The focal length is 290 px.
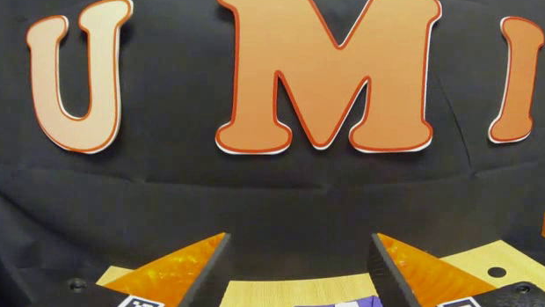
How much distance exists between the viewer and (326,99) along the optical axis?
415mm

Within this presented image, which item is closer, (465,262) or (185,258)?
(185,258)

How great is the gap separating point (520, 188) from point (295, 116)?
636mm

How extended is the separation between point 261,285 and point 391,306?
1.992 ft

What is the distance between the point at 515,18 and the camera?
13.76 inches

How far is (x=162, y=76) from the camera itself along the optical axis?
41.8 cm

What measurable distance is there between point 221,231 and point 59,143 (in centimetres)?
41.0

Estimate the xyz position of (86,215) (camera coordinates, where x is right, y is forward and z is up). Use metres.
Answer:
(-0.436, 0.542, -0.175)

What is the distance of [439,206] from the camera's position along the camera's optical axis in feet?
1.696

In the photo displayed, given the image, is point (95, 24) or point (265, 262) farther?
point (265, 262)

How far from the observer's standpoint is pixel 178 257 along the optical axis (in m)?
0.120

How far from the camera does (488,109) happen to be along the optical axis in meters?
0.427

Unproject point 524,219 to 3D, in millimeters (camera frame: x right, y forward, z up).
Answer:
(740, 568, -257)

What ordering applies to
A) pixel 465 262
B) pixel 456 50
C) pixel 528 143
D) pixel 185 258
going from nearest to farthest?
pixel 185 258, pixel 456 50, pixel 528 143, pixel 465 262

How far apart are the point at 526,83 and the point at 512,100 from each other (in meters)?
0.066

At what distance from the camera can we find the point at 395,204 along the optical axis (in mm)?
509

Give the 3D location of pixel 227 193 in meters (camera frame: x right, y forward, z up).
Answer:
(-0.082, 0.498, -0.083)

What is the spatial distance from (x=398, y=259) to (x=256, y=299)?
576 mm

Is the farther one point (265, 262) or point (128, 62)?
point (265, 262)

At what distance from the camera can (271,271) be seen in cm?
58.3

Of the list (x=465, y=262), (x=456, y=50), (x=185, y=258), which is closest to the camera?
(x=185, y=258)

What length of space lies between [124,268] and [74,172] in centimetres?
31.6

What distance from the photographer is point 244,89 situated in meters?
0.410
